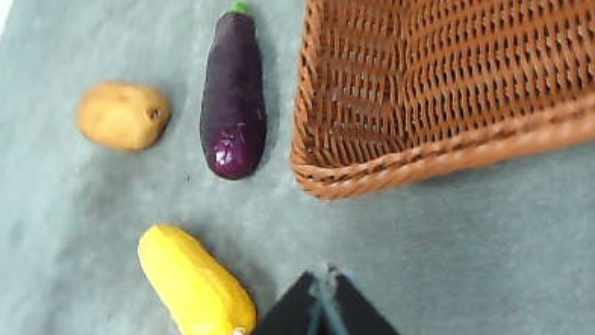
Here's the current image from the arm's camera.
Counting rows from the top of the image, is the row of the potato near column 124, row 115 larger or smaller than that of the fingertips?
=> The row number is smaller for the potato near column 124, row 115.
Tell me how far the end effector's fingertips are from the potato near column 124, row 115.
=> It measures 43.6 centimetres.
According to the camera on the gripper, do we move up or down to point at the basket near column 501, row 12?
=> Shift up, then it points at the basket near column 501, row 12.
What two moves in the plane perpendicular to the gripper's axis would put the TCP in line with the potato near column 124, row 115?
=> To center the potato near column 124, row 115 on the tool axis, the gripper moves 16.0 centimetres to the left and 9.2 centimetres down.
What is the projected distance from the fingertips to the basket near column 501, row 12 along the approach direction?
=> Approximately 23.8 centimetres.
